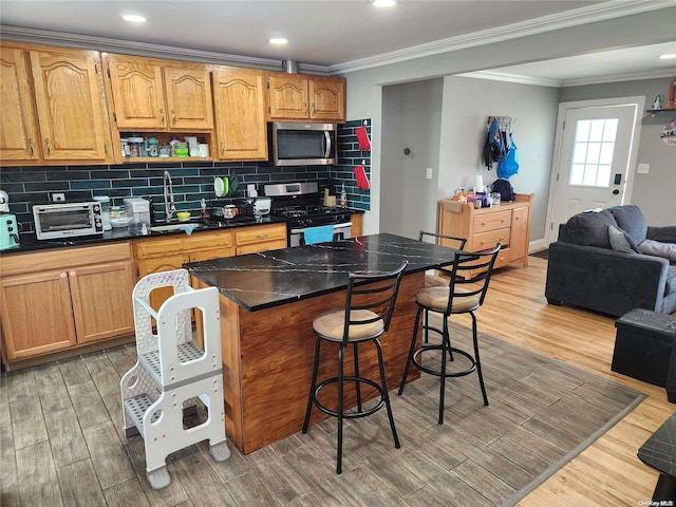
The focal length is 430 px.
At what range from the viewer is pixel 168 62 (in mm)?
3572

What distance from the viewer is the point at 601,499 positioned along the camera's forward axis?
194 centimetres

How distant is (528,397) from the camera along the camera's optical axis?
274 centimetres

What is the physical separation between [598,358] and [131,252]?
365 centimetres

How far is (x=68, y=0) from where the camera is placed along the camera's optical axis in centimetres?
258

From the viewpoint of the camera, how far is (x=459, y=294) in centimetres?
242

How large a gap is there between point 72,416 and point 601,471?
9.45 ft

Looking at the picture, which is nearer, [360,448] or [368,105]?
[360,448]

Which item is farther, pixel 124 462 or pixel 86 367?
pixel 86 367

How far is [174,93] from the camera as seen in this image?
3652mm

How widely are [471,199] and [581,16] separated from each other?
243 centimetres

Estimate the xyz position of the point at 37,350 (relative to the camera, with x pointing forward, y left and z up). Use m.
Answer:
(3.12, 2.16, -0.69)

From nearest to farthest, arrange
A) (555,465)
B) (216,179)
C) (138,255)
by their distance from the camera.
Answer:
(555,465) < (138,255) < (216,179)

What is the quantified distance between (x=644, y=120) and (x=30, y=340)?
22.7ft

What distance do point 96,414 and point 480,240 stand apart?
407 centimetres

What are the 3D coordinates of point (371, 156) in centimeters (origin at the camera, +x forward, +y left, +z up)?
(459, -35, 102)

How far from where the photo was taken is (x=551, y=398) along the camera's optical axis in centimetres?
273

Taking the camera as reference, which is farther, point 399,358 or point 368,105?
point 368,105

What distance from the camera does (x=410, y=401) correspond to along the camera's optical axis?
2684 mm

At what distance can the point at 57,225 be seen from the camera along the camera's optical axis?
3232 mm

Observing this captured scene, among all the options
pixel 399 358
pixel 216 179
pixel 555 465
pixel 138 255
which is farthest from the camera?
pixel 216 179

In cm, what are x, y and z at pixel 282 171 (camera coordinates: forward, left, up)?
(480, 61, 90)

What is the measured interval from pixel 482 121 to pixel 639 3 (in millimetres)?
2883
